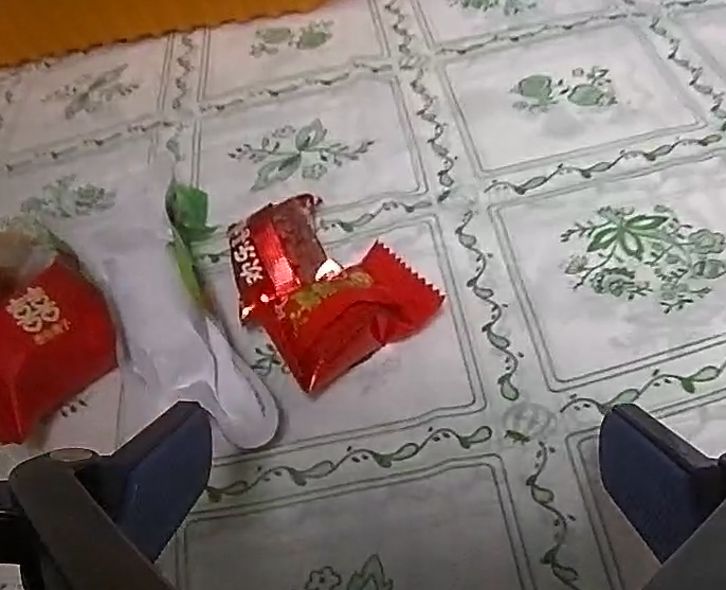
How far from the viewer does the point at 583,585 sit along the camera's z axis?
0.540 ft

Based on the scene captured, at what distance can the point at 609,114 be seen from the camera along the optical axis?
267 mm

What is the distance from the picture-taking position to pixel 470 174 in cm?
26.1

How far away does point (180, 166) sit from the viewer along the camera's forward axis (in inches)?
11.69

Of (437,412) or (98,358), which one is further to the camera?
(98,358)

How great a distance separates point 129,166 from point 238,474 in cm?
15.3

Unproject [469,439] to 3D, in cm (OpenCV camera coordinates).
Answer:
(2.6, 3.6, 19.6)

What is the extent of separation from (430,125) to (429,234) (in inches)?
2.24

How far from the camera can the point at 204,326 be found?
0.724 feet

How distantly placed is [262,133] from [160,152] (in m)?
0.043

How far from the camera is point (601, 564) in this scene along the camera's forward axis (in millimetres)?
166

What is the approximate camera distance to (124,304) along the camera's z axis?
8.55 inches

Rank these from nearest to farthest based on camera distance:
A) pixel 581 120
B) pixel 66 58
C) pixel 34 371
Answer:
pixel 34 371
pixel 581 120
pixel 66 58

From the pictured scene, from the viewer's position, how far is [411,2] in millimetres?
346

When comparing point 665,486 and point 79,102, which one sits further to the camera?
point 79,102

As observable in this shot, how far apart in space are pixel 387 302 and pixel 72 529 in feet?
0.474

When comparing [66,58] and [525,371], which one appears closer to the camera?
[525,371]

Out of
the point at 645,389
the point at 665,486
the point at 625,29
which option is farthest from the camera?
the point at 625,29

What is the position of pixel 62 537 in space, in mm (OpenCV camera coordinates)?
(-31, 25, 75)

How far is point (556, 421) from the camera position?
0.194 meters

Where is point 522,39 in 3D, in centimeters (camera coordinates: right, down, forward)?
(6.5, -10.4, 30.7)

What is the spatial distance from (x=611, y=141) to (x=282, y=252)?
117 mm

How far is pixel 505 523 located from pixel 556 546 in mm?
13
